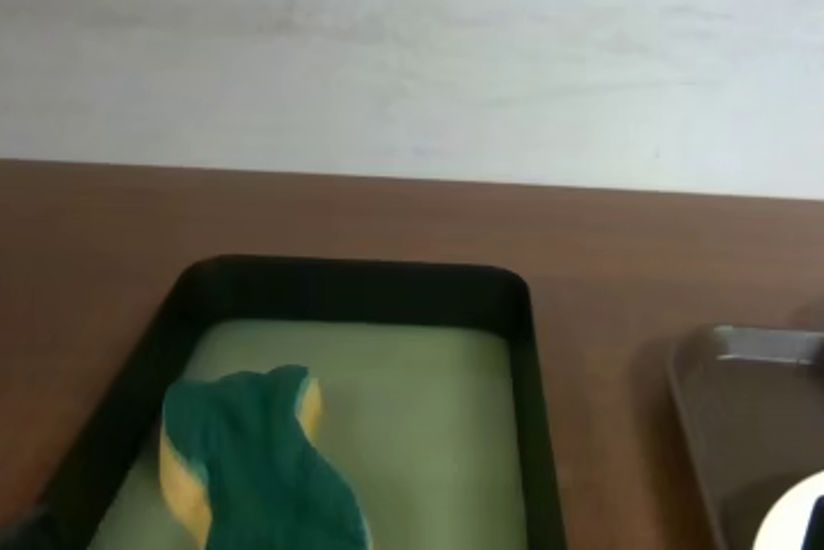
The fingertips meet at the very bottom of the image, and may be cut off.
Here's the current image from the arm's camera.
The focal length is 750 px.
The arm's lateral step to align the jaws with the small black tray near (788, 402) is 0.182 meters to the right.
In the gripper's forward direction, the gap from the tips to the small black tray near (788, 402) measures 0.249 meters.
